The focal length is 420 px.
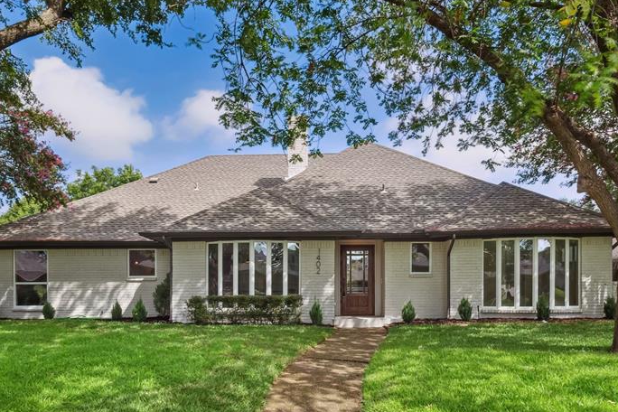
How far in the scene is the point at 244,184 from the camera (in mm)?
17105

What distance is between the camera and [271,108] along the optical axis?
27.8 feet

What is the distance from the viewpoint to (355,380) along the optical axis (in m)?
6.29

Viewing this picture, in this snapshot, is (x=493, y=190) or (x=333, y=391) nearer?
(x=333, y=391)

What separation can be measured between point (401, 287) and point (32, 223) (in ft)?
42.5

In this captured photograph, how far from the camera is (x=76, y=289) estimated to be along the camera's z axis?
548 inches

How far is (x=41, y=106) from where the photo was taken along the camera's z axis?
13333 millimetres

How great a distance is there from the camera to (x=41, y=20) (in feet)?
29.4

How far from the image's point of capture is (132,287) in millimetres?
13917

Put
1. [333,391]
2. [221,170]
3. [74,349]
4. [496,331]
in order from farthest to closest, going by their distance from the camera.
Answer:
[221,170] → [496,331] → [74,349] → [333,391]

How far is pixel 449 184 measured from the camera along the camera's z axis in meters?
15.6

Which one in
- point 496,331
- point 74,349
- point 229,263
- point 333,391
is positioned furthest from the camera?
point 229,263

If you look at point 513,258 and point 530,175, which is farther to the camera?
point 530,175

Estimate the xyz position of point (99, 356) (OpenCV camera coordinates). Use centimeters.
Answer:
(-367, 265, 707)

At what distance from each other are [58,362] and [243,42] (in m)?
6.19

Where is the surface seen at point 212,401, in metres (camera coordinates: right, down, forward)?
(-1.23, 2.51, 5.12)

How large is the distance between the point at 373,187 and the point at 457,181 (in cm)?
315

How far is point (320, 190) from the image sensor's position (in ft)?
51.0

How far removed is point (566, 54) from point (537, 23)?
35.8 inches

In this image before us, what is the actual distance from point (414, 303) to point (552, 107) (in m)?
7.40

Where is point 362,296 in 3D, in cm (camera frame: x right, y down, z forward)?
(172, 296, 1330)

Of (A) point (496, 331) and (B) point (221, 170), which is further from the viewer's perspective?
(B) point (221, 170)

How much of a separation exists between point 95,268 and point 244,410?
1119 centimetres
